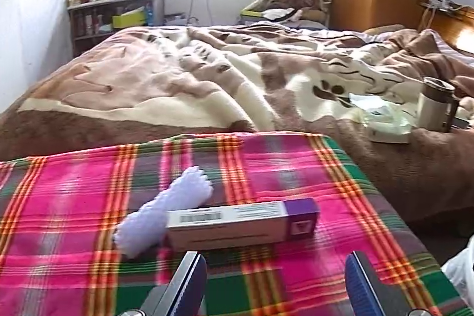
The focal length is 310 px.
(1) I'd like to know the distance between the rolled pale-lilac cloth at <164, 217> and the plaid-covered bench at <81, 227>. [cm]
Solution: 10.2
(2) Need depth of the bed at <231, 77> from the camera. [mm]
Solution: 734
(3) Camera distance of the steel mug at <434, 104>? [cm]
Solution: 66.8
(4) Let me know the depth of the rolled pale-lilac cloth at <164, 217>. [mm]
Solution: 260
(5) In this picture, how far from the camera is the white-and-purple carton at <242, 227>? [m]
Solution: 0.256
